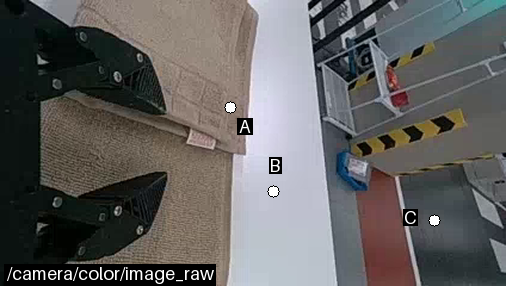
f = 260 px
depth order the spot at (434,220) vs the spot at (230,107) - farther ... The spot at (434,220)
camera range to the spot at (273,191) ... 0.316 metres
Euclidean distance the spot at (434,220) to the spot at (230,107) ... 3.734 metres
